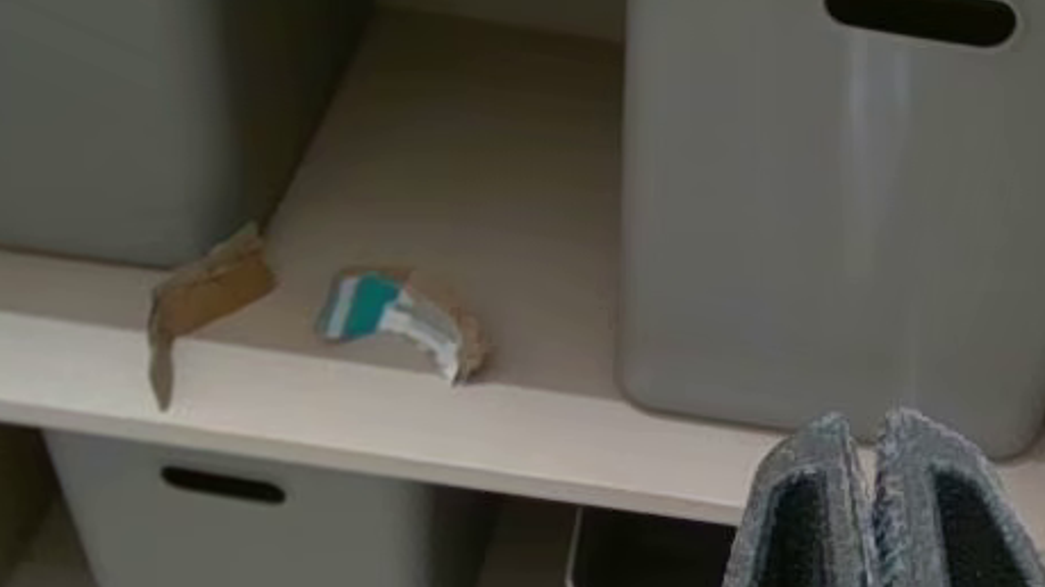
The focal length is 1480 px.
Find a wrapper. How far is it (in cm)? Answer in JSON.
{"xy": [399, 319], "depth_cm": 78.7}
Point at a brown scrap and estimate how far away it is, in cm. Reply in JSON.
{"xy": [199, 301], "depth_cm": 77.3}
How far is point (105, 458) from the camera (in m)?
0.885
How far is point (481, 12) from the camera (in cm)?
100.6
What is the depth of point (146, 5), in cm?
68.3
